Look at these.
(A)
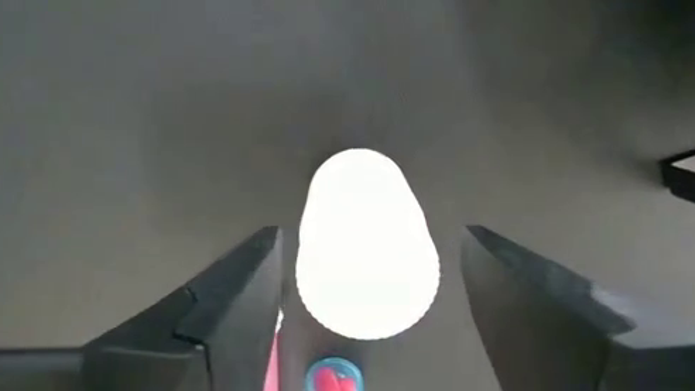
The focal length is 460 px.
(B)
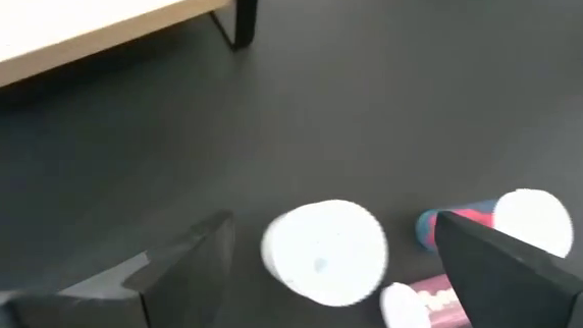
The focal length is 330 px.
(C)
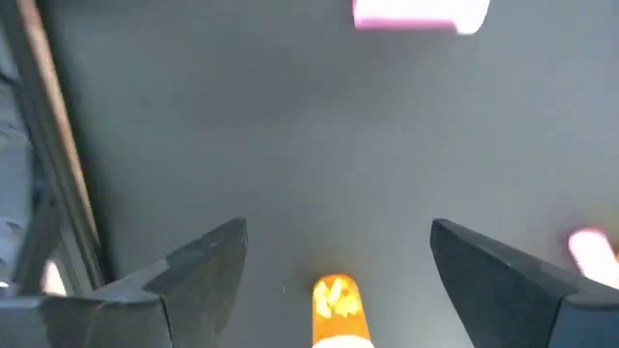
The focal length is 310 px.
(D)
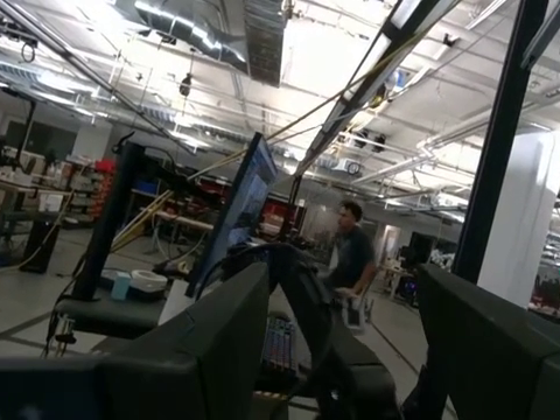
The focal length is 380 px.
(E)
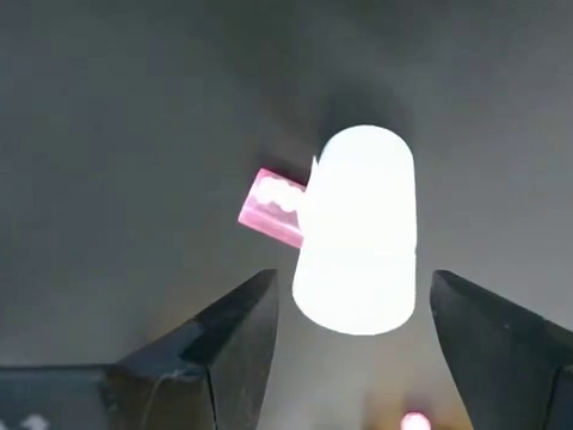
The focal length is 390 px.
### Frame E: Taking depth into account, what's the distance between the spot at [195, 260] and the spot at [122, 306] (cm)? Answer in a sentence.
In the real scene, the spot at [195, 260] and the spot at [122, 306] are separated by 9.0cm, point to point.

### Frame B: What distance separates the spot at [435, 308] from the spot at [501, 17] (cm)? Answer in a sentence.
The distance of the spot at [435, 308] from the spot at [501, 17] is about 19.6cm.

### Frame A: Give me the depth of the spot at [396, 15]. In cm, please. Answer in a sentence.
Measured from the camera, the spot at [396, 15] is 14.6cm away.

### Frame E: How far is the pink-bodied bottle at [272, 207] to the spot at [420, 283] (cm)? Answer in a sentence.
Measured in 3D, the distance from the pink-bodied bottle at [272, 207] to the spot at [420, 283] is 9.0cm.

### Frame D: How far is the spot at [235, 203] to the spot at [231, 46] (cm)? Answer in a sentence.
Going straight from the spot at [235, 203] to the spot at [231, 46] covers 317.1cm.

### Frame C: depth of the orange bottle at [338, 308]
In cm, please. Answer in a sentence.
The camera depth at the orange bottle at [338, 308] is 23.0cm.

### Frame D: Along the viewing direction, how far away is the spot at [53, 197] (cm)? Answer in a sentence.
Relative to the camera, the spot at [53, 197] sits at a depth of 436.2cm.

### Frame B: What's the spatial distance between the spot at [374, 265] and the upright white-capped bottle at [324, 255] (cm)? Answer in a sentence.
Going straight from the spot at [374, 265] to the upright white-capped bottle at [324, 255] covers 1.6cm.

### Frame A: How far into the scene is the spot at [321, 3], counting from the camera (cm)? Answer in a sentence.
The spot at [321, 3] is at a depth of 14.5cm.

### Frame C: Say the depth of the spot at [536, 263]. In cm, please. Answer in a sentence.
The spot at [536, 263] appears at a camera distance of 7.2cm.

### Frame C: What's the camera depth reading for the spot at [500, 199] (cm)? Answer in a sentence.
The spot at [500, 199] has a depth from the camera of 23.1cm.

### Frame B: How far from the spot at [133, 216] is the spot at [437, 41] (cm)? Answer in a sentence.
From the spot at [437, 41] to the spot at [133, 216] it is 19.6cm.

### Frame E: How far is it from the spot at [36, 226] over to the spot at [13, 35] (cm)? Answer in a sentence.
The spot at [13, 35] lies at a distance from the spot at [36, 226] of about 11.4cm.

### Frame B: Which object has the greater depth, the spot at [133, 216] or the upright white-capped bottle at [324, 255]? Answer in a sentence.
As for the spot at [133, 216] and the upright white-capped bottle at [324, 255], the farther away is the spot at [133, 216].

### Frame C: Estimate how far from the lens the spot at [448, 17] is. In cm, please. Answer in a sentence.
Along the camera's viewing axis, the spot at [448, 17] is 16.0cm out.

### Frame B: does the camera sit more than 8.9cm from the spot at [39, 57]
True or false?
true

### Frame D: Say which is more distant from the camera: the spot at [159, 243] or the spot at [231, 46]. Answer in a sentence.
Between the spot at [159, 243] and the spot at [231, 46], the greater distance from the camera belongs to the spot at [159, 243].

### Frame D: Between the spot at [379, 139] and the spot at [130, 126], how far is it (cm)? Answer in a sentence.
Measured point to point, the spot at [130, 126] and the spot at [379, 139] are 348.2cm apart.

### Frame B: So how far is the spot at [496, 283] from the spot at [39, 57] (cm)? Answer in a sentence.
From the spot at [496, 283] to the spot at [39, 57] it is 15.0cm.

